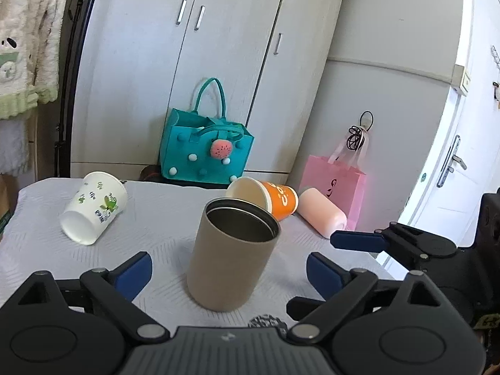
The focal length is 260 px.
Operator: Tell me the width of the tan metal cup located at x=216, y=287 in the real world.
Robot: 0.068 m
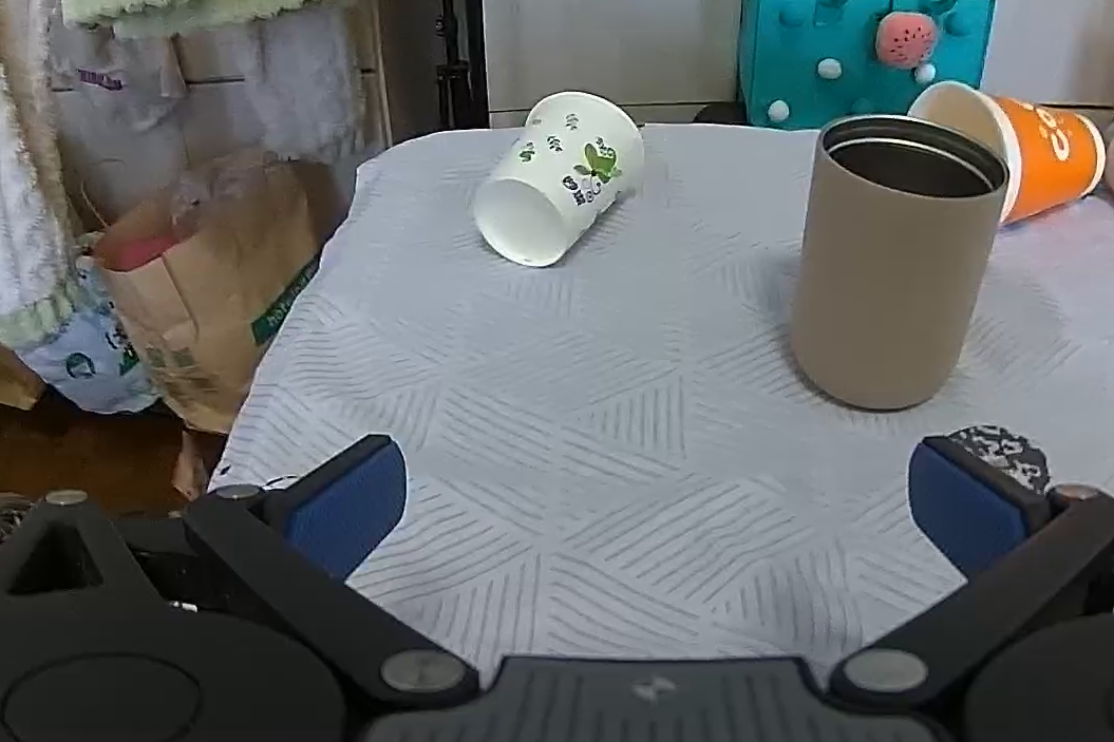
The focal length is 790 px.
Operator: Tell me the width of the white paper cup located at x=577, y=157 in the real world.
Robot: 0.054 m
